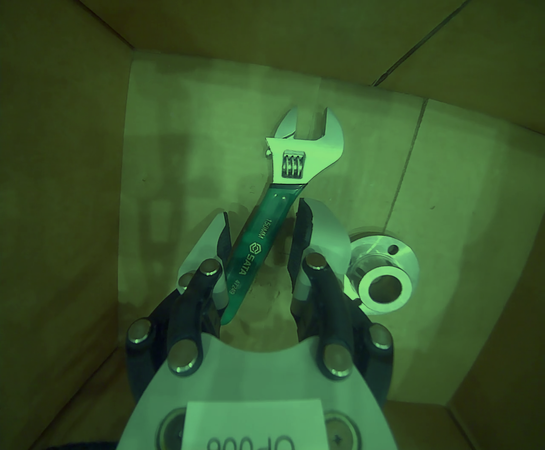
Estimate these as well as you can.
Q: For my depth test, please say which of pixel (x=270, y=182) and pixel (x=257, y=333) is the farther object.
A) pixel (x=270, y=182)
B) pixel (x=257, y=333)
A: B) pixel (x=257, y=333)
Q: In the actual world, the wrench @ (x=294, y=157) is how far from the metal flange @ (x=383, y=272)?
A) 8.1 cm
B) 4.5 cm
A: A) 8.1 cm
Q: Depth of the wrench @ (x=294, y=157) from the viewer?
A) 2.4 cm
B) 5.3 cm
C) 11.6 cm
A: C) 11.6 cm
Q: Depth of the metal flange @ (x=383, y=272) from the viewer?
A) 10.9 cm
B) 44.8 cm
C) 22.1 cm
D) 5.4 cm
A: A) 10.9 cm
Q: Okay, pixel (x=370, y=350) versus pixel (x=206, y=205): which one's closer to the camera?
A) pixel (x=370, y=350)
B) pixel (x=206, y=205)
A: A) pixel (x=370, y=350)
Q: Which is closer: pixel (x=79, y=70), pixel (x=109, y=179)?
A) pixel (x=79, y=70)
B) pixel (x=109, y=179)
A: A) pixel (x=79, y=70)
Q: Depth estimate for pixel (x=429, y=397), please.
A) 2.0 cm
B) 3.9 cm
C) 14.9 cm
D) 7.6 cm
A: C) 14.9 cm
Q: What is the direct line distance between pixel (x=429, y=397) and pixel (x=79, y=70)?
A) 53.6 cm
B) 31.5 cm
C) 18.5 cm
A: B) 31.5 cm
